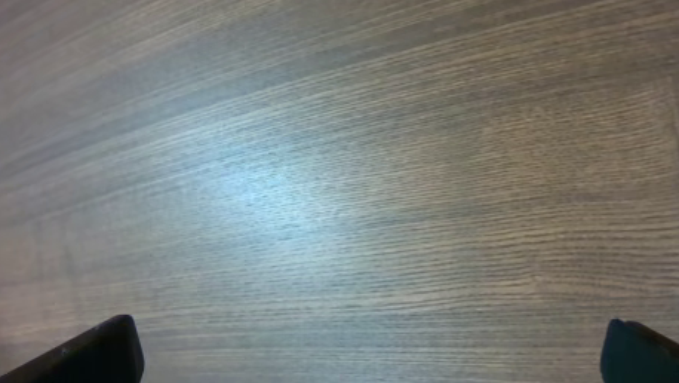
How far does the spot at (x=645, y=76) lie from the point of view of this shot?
21.8cm
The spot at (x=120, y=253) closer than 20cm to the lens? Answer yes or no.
no
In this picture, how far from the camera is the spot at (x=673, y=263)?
21.6cm
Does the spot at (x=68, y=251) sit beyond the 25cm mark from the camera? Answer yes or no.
yes
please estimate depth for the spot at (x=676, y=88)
21.2cm
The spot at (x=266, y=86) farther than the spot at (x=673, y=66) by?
10.8cm
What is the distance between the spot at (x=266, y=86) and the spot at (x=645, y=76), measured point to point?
22.3cm
